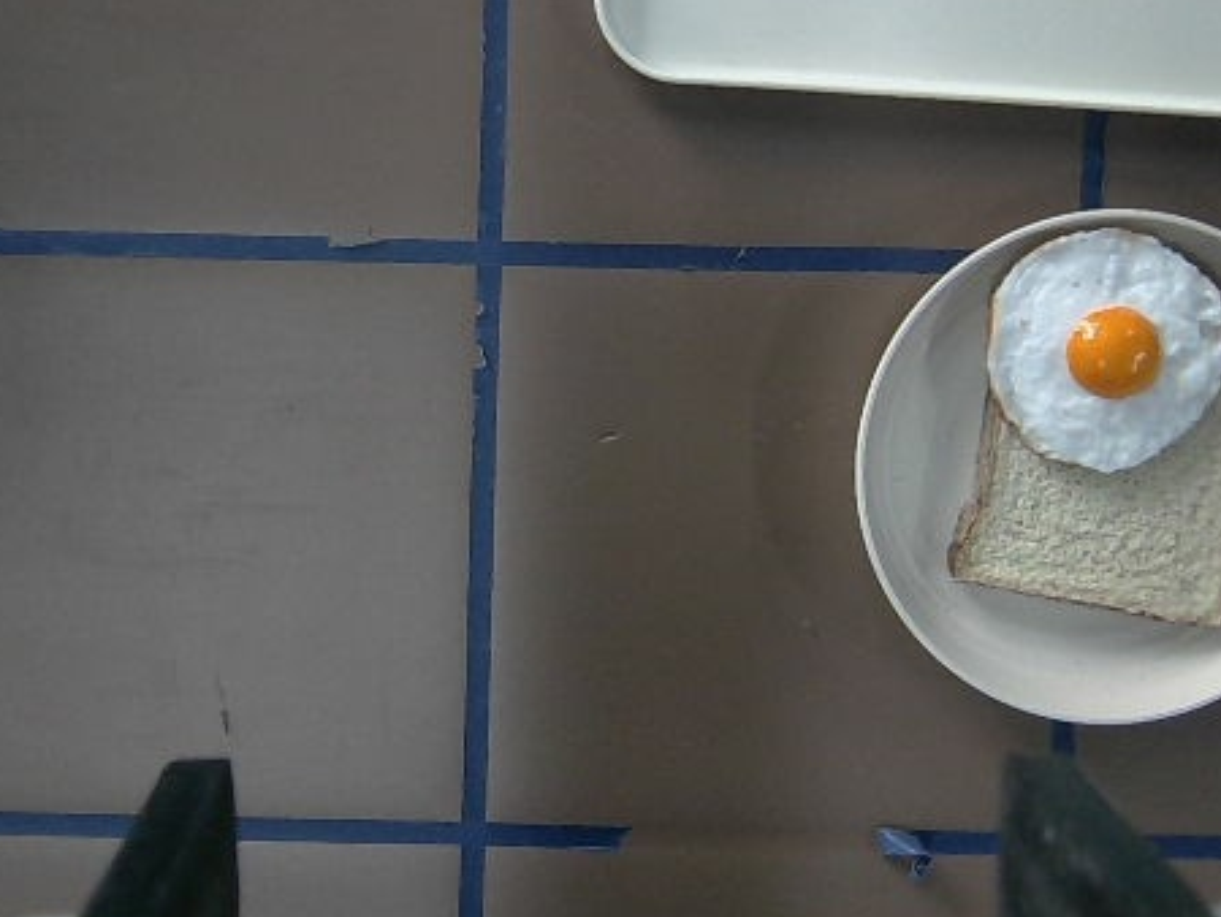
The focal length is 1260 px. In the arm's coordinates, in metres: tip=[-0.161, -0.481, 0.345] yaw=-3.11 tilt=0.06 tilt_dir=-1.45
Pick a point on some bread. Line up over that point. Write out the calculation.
Bread: at (1143, 538)
Going straight down, the gripper lands at: (545, 439)
Offset right in the image ≈ 0.235 m
Offset up in the image ≈ -0.038 m
Image right, in the arm's axes = (cos(yaw), sin(yaw)) = (cos(-3.11), sin(-3.11)) = (-1.000, -0.032)
Image up, in the arm's axes = (-sin(yaw), cos(yaw)) = (0.032, -1.000)
Move = offset right × image right + offset up × image up = 0.235 × (-1.000, -0.032) + (-0.038) × (0.032, -1.000) = (-0.236, 0.030) m
Goal = tip + move = (-0.161, -0.481) + (-0.236, 0.030) = (-0.397, -0.451) m
Length of the move = √((-0.236)² + 0.030²) = 0.238 m
Already lined up (within 0.02 m)? 0.238 ≥ 0.02, so no
